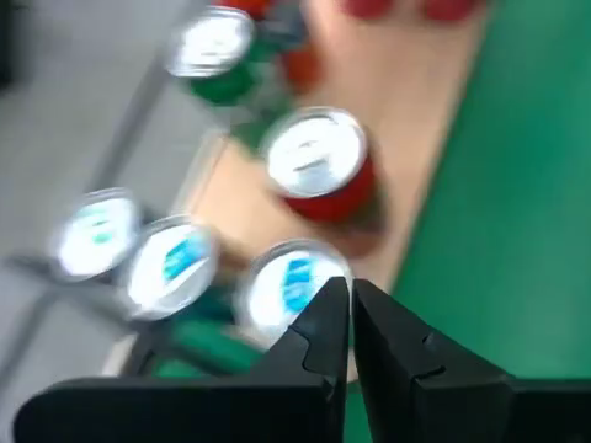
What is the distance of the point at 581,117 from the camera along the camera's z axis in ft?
1.10

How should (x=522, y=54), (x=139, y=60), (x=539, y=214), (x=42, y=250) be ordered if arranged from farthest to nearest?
1. (x=139, y=60)
2. (x=42, y=250)
3. (x=522, y=54)
4. (x=539, y=214)

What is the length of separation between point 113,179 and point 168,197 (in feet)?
0.95

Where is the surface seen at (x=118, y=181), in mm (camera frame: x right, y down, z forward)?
(-693, -157, 1594)

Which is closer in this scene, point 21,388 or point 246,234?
point 246,234

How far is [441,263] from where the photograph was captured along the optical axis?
0.33 m

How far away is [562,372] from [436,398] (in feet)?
1.01

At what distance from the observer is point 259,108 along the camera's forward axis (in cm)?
29.7

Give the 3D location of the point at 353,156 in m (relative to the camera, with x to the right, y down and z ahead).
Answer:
(0.030, -0.033, 0.206)

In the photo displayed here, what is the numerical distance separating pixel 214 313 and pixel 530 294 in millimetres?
246

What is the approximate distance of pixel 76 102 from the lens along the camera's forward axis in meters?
1.83

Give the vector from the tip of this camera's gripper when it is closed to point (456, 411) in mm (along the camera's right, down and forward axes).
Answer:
(4, 2, -64)

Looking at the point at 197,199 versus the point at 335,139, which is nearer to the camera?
the point at 335,139

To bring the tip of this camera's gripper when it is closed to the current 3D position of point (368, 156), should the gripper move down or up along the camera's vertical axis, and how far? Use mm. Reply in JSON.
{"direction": "up", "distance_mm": 54}

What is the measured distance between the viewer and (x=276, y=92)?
299 mm

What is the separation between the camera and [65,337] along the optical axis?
1447 mm

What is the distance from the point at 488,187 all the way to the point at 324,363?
329 mm

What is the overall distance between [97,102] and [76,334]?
988 millimetres

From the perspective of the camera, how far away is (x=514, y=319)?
0.997ft

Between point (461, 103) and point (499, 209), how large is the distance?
0.364 feet

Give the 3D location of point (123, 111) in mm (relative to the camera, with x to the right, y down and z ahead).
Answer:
(-721, -464, 1706)

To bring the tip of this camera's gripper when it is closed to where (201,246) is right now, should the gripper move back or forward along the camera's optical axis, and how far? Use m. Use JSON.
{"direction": "forward", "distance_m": 0.094}

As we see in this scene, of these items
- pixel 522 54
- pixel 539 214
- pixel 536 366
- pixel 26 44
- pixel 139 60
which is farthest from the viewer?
pixel 26 44

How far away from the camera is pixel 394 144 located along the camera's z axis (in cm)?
33.4

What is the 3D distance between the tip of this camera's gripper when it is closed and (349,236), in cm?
16.0

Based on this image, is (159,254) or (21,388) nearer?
(159,254)

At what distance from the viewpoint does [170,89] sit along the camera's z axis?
165.6 cm
